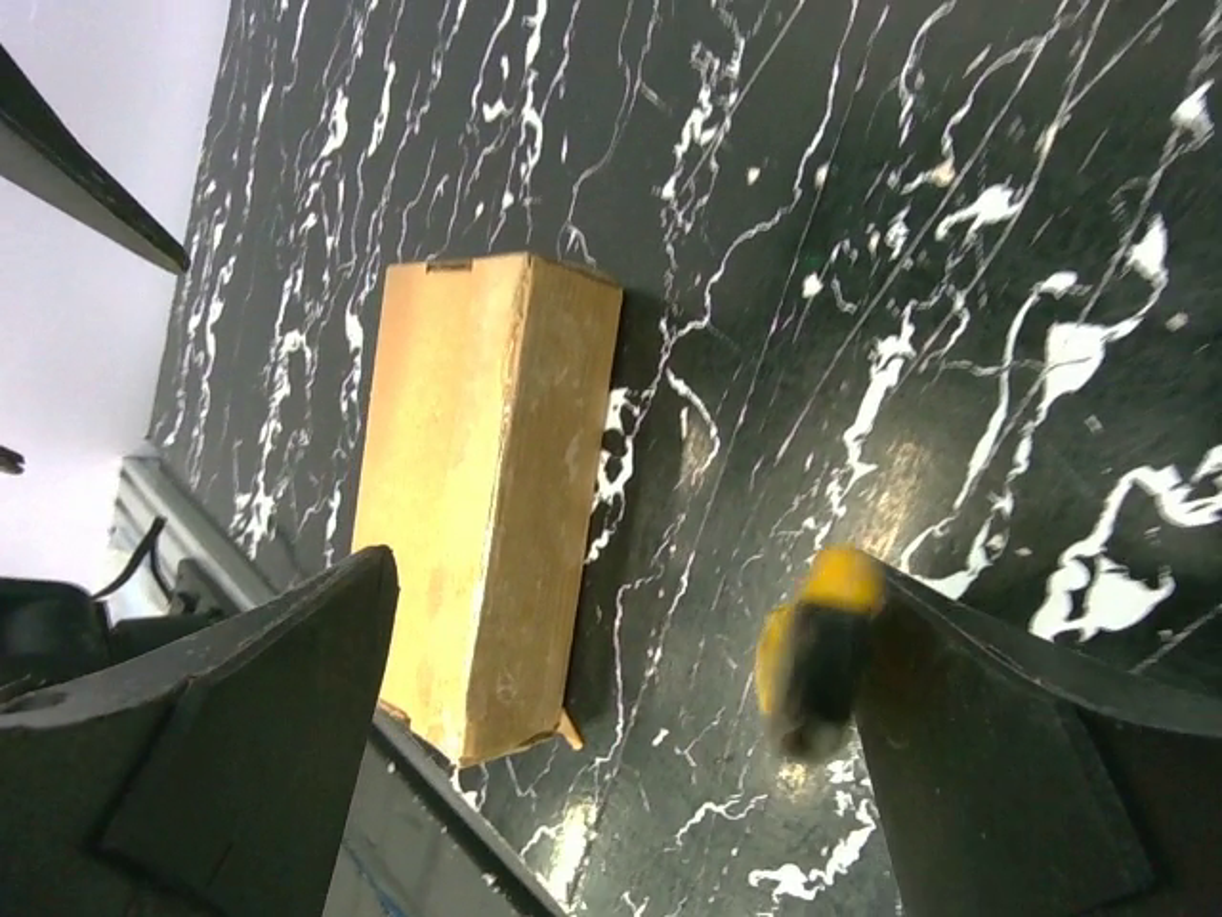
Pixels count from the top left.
What's the z-distance of the brown box at <493, 344> from the camera? Use inches. Return JSON. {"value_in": 10.4}
how long is the brown box at <493, 344> actually, not in the image
Use inches. Return JSON. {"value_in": 7.0}
